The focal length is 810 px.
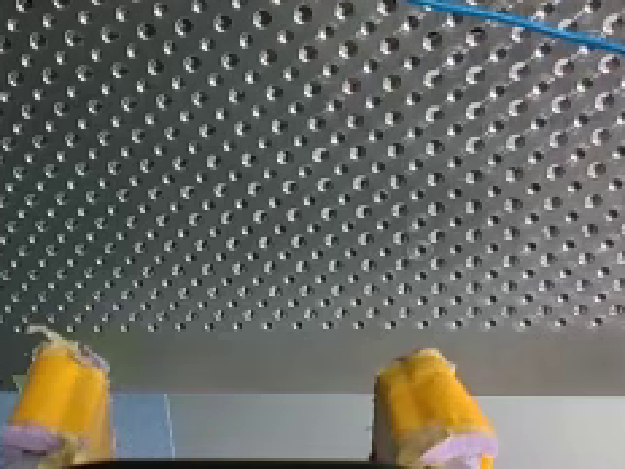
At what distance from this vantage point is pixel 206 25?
0.404m

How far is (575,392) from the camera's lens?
1.783 ft

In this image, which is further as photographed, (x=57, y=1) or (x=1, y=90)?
(x=1, y=90)

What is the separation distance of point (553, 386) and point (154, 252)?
0.272m

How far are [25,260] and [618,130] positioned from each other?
1.172 ft

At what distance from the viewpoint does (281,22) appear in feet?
1.313

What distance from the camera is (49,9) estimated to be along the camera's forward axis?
0.405 meters

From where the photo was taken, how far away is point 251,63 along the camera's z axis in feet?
1.362

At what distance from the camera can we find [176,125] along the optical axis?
442 mm

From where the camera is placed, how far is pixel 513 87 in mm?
413

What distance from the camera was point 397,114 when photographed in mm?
432

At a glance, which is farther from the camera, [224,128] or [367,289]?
[367,289]

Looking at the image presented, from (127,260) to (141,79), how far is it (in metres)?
0.131

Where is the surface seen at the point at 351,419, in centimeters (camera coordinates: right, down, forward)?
(4.5, 21.4, 94.4)

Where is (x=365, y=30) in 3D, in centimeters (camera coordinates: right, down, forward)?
(2.5, -9.9, 40.3)

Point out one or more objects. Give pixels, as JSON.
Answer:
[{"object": "blue cable", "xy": [521, 22]}]

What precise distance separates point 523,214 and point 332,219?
0.104 meters

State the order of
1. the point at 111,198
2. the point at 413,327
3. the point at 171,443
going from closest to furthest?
the point at 111,198
the point at 413,327
the point at 171,443
